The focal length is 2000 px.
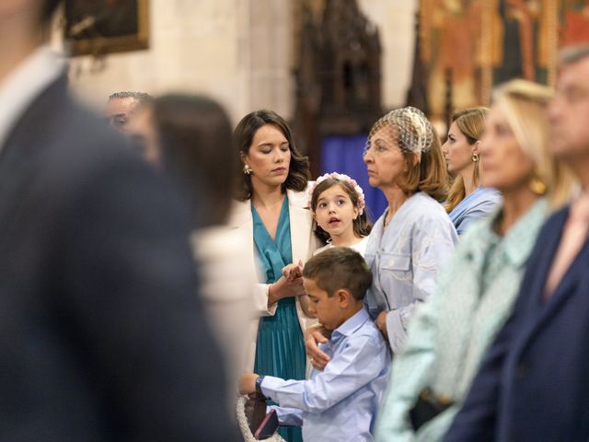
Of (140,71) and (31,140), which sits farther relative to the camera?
(140,71)

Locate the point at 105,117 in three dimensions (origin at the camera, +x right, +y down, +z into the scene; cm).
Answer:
(-22, -12, 234)

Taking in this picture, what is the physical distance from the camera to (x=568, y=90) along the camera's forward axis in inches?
184

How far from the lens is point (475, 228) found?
5.27 meters

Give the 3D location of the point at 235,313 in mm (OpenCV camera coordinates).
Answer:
(-130, 202, 4384)

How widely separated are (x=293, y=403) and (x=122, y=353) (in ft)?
19.8

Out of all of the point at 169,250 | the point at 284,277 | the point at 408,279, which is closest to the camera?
the point at 169,250

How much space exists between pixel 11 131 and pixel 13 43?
123 millimetres

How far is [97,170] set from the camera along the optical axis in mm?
2120

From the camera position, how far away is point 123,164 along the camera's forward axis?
2.15 m

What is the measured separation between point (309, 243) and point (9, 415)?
300 inches

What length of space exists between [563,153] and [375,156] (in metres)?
3.57

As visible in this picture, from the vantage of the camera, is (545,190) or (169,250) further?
(545,190)

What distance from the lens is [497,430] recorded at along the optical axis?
442 cm

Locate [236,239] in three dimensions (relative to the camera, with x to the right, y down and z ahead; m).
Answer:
(-0.16, 0.05, 5.36)

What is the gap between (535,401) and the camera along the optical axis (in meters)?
4.23

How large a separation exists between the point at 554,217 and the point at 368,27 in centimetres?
2215

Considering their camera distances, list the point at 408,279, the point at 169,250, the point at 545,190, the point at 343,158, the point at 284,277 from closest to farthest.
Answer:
the point at 169,250
the point at 545,190
the point at 408,279
the point at 284,277
the point at 343,158

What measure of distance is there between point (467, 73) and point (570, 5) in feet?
6.31

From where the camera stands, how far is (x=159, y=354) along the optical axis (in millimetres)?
2141

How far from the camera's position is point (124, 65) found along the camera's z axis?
27.4 metres

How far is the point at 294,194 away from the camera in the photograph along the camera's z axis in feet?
33.1
